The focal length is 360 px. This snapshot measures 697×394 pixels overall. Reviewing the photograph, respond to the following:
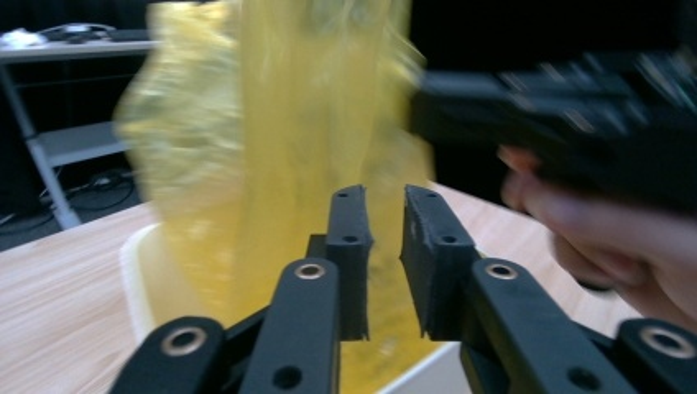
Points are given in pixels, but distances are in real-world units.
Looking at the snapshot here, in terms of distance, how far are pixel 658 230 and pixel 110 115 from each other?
81.53 inches

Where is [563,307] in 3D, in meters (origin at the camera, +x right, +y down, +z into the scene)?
(0.208, 0.107, 0.345)

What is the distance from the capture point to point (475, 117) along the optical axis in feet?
0.474

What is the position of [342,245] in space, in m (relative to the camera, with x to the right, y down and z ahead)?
(-0.001, 0.010, 0.076)

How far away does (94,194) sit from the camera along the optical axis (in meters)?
1.737

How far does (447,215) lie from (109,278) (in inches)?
15.77

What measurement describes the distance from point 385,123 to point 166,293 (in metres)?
0.152

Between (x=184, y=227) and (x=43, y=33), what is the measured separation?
1630 mm

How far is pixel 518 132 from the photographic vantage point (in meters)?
0.139

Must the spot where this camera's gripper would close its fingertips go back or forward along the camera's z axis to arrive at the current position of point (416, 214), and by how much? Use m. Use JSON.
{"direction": "back", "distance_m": 0.022}

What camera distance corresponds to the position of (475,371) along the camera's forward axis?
0.222 ft

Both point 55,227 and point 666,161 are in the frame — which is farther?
point 55,227

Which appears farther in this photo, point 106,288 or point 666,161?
point 106,288

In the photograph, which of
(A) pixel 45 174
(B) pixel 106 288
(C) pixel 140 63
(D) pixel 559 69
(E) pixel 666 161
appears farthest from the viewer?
(C) pixel 140 63

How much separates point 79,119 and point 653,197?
2.077m

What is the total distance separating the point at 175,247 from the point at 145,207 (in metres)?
0.343

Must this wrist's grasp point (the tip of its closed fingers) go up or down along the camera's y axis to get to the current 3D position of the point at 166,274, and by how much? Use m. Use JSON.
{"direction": "down", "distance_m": 0.036}

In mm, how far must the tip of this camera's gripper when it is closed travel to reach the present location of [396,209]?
55

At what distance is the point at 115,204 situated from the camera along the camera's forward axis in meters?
1.667

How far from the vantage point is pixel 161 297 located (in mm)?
193

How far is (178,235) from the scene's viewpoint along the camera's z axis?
0.199 metres

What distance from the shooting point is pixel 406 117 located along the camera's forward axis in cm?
15.5

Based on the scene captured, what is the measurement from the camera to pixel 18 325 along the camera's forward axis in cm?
31.5

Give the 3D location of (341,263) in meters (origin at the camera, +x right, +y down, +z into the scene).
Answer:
(-0.002, 0.014, 0.077)

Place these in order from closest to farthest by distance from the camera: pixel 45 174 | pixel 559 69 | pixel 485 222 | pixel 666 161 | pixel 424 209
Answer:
pixel 424 209, pixel 666 161, pixel 559 69, pixel 485 222, pixel 45 174

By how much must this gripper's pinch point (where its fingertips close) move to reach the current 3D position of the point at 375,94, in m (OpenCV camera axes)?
(0.002, -0.052, 0.040)

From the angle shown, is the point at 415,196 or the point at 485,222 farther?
the point at 485,222
